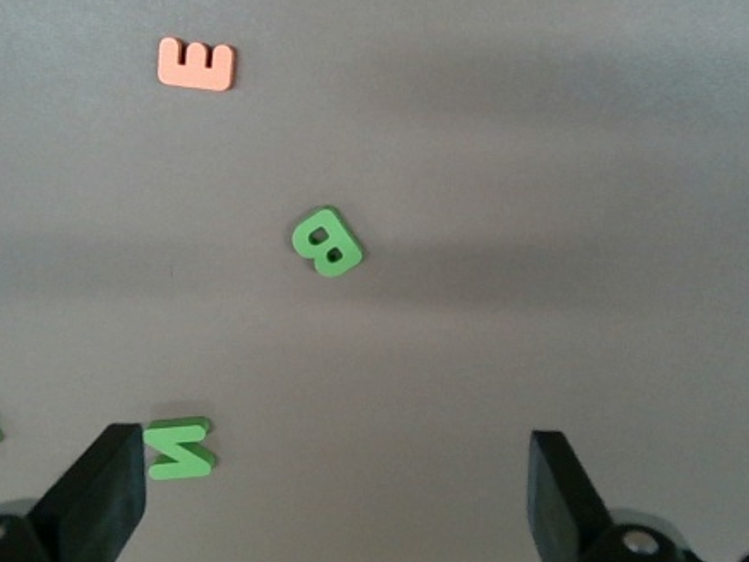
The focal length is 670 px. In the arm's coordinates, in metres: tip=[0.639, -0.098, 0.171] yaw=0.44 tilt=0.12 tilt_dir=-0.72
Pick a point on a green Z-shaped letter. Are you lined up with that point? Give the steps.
Green Z-shaped letter: pixel (177, 436)
Spot straight below the gripper: (341, 269)
Offset right in the image ≈ -0.088 m
Offset up in the image ≈ -0.088 m
Image right, in the arm's axes = (cos(yaw), sin(yaw)) = (cos(0.44), sin(0.44)) = (0.905, 0.426)
Image up, in the arm's axes = (-sin(yaw), cos(yaw)) = (-0.426, 0.905)
Move = offset right · image right + offset up · image up = -0.088 · (0.905, 0.426) + (-0.088) · (-0.426, 0.905) = (-0.042, -0.117) m
Goal = tip + move = (0.639, -0.098) + (-0.042, -0.117) = (0.597, -0.215) m
Length of the move = √((-0.042)² + (-0.117)²) = 0.124 m
Lined up (within 0.02 m)? 0.124 ≥ 0.02, so no
